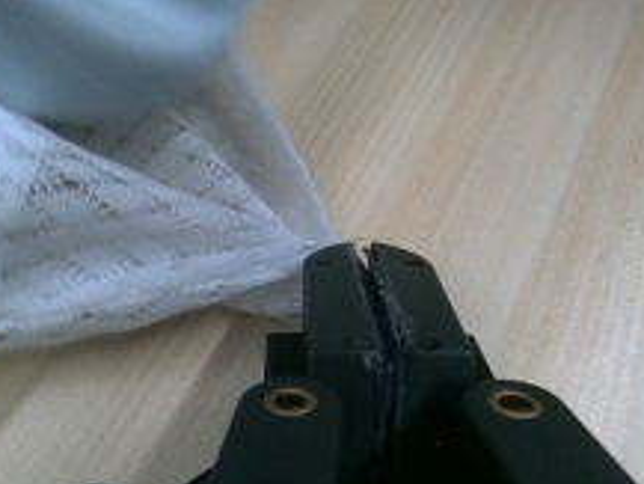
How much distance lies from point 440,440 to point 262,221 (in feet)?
0.14

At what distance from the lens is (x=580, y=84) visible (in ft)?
0.48

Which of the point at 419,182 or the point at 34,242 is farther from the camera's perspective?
the point at 419,182

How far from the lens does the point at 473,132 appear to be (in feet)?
0.45

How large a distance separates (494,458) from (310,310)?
3.0cm

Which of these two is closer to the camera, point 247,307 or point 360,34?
point 247,307

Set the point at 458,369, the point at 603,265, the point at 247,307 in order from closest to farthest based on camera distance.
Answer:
the point at 458,369 < the point at 247,307 < the point at 603,265

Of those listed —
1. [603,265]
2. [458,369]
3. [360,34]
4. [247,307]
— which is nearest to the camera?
[458,369]

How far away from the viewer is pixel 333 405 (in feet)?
0.23

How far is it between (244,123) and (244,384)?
4.4cm

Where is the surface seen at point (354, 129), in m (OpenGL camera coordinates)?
(0.007, 0.023, -0.135)

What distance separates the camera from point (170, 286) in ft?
0.30

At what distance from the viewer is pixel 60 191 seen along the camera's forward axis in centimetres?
8.4

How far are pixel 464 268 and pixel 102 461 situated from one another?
7.3 centimetres

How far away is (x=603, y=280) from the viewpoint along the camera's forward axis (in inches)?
4.93

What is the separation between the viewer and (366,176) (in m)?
0.13

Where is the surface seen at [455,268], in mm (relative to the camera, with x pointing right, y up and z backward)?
(25, -5, -123)

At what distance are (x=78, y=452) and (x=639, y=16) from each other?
15.5 centimetres

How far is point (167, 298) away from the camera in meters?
0.09

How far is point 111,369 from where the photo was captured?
109 mm

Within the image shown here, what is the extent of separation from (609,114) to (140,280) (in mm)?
108

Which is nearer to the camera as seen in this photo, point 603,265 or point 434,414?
point 434,414

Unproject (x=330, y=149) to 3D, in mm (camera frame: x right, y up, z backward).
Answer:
(2, 19, -133)
